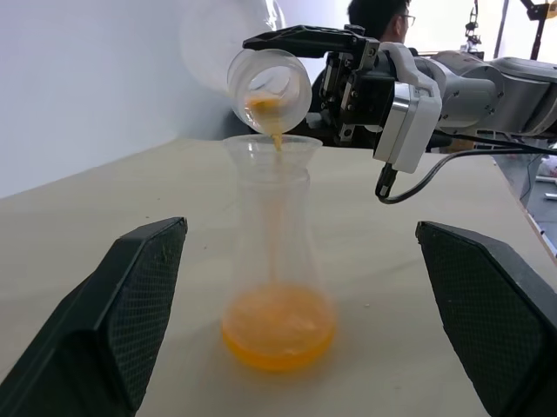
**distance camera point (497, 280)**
6.8 cm.

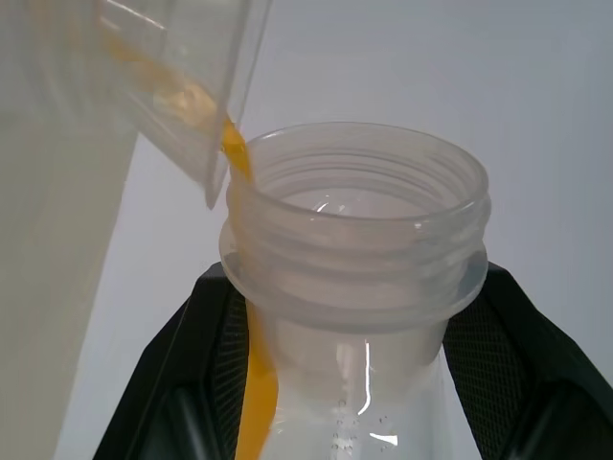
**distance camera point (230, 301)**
6.9 cm.

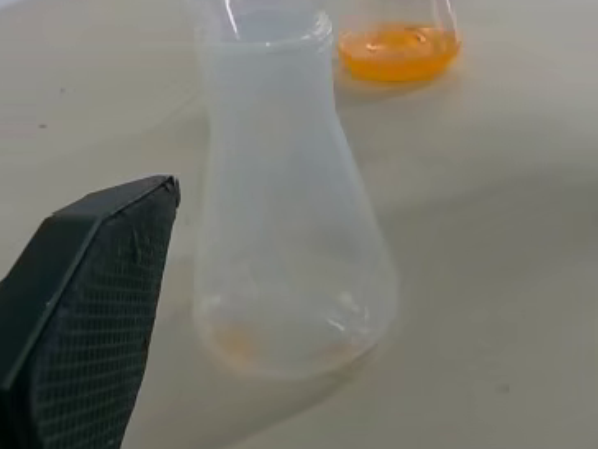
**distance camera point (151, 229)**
9.1 cm.

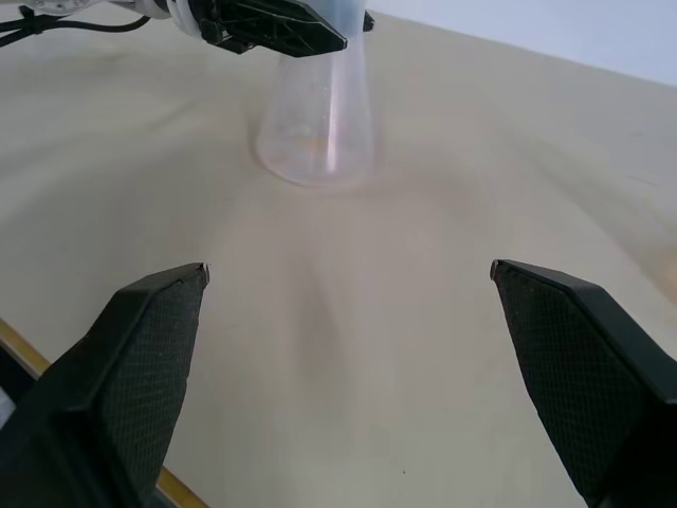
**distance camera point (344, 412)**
18.8 cm.

